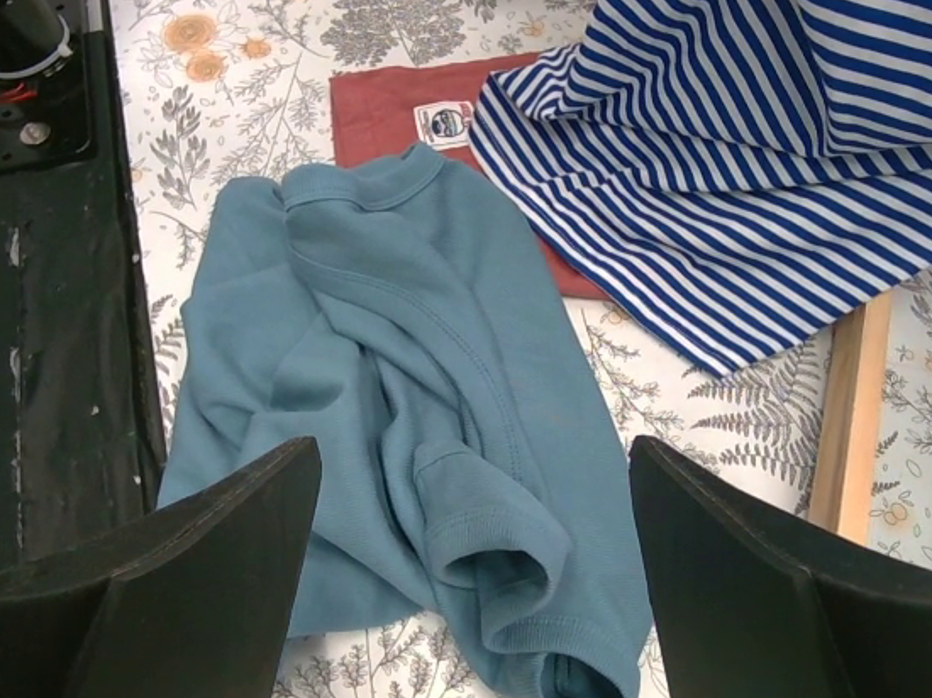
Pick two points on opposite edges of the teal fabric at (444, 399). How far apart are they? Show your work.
Physical size ≈ 24.3 cm
Endpoints: (376, 624), (505, 198)
Apparent size = √((505 − 376)² + (624 − 198)²) = 445 px
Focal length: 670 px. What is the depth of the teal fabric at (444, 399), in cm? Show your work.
Depth = focal length × physical size ÷ apparent size = 670 × 24.3 ÷ 445 = 36.6 cm
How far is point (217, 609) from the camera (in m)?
0.093
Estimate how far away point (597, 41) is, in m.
0.349
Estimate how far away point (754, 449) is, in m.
0.356
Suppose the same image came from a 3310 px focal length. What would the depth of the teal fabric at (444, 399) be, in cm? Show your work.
Depth = focal length × physical size ÷ apparent size = 3310 × 24.3 ÷ 445 = 180.7 cm
